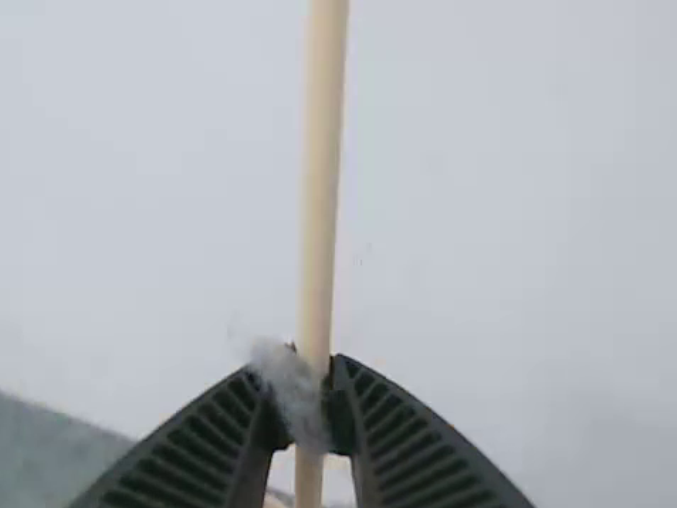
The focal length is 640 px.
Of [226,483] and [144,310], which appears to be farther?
[144,310]

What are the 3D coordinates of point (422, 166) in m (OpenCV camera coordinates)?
(0.041, -0.043, 0.310)

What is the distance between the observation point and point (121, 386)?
17.40 inches

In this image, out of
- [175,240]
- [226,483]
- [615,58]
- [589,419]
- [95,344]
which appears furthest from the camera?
[95,344]

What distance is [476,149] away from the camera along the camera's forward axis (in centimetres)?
29.8

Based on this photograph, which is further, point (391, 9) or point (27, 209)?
point (27, 209)

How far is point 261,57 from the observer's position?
31.9 centimetres

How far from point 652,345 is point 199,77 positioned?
0.261 meters

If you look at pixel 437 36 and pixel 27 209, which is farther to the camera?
pixel 27 209

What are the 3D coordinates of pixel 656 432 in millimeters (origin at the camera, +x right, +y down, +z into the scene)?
(158, 89, 317)

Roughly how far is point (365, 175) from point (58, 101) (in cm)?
19.0

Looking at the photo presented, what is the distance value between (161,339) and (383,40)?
237mm

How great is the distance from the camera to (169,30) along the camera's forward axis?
0.332 meters

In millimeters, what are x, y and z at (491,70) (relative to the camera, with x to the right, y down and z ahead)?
(68, -82, 282)

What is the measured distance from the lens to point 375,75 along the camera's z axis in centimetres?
29.9

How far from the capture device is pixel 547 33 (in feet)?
0.880

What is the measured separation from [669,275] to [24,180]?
0.369 m

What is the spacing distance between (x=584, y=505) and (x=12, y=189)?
39.0cm

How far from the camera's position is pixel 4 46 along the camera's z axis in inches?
14.70

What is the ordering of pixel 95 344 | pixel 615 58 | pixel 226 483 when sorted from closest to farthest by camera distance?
pixel 226 483 < pixel 615 58 < pixel 95 344

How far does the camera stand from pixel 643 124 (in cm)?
26.8

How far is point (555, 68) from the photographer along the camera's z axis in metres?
0.273

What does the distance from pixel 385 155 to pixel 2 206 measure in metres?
0.265
